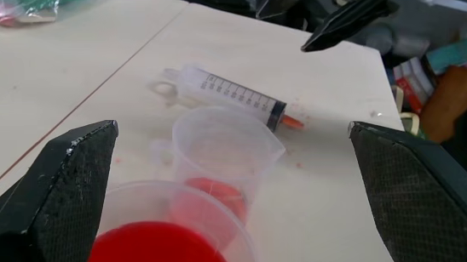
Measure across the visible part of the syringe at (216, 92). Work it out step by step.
True size ≈ 18.5 cm
Edges: (164, 73), (303, 124)
Size in the image = √((303 - 164)² + (124 - 73)²) = 148 px
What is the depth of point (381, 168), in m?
0.082
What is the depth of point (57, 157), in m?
0.069
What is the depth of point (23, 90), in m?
0.365
